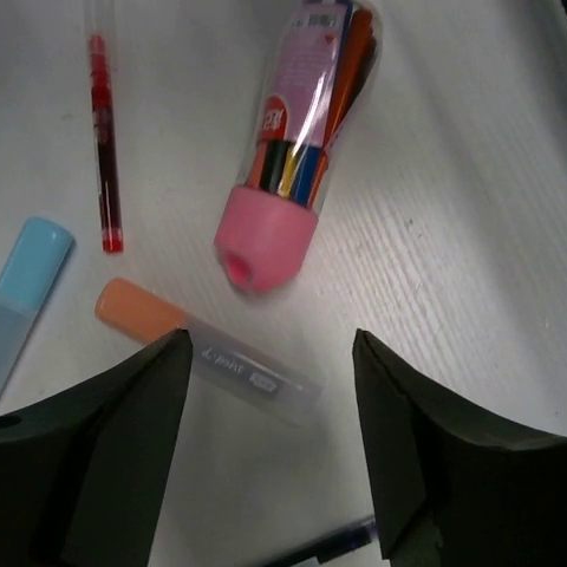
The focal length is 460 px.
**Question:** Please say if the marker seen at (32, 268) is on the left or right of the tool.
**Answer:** left

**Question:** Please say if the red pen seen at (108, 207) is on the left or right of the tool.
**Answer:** left

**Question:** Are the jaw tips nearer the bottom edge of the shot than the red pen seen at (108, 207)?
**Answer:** yes

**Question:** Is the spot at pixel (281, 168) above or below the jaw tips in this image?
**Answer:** above

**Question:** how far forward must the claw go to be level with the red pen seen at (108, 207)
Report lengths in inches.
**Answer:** 3.9 inches

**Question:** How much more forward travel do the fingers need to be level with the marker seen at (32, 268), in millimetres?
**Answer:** 67 millimetres

